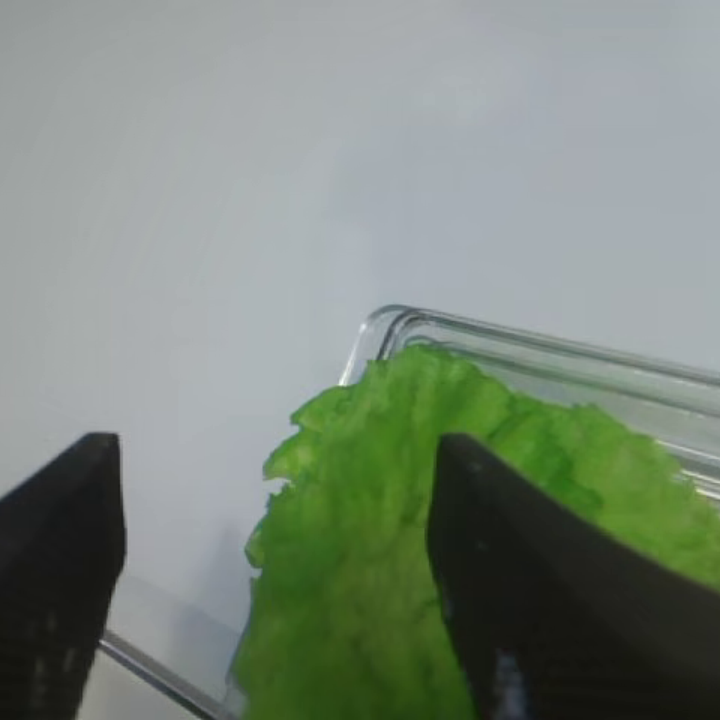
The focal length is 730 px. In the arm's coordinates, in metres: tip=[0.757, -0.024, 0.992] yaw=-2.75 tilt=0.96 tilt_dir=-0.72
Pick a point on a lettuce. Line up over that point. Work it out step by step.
Lettuce: at (345, 641)
Going straight down, the gripper lands at: (523, 585)
Offset right in the picture ~ -0.025 m
Offset up in the picture ~ -0.020 m
Picture right, in the arm's axes = (cos(yaw), sin(yaw)) = (cos(-2.75), sin(-2.75)) = (-0.924, -0.382)
Picture up, in the arm's axes = (-sin(yaw), cos(yaw)) = (0.382, -0.924)
Move = offset right * picture right + offset up * picture up = -0.025 * (-0.924, -0.382) + (-0.020) * (0.382, -0.924) = (0.015, 0.028) m
Target = tip + move = (0.757, -0.024) + (0.015, 0.028) = (0.772, 0.004) m
Length of the move = sqrt(0.015**2 + 0.028**2) = 0.032 m
Already lined up (within 0.02 m)? 0.032 >= 0.02, so no
